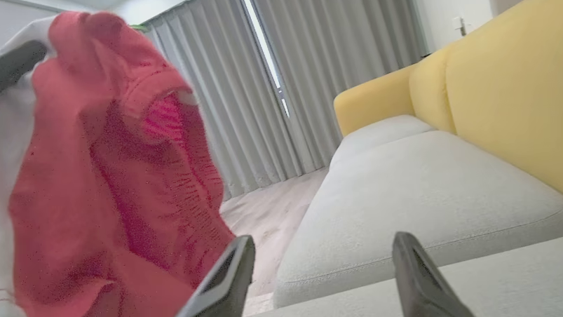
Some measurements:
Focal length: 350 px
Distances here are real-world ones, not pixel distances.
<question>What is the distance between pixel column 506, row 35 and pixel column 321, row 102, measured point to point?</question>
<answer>2.93 metres</answer>
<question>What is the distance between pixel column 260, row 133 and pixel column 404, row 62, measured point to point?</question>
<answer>1.63 metres</answer>
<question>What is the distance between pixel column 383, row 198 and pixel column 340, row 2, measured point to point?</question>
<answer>3.16 metres</answer>
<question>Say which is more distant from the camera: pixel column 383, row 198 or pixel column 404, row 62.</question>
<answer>pixel column 404, row 62</answer>
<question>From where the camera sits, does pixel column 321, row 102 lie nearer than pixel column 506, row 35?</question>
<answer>no</answer>
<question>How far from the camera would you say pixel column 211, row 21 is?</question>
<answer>3.84 metres</answer>
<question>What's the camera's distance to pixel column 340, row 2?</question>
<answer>3.50 metres</answer>
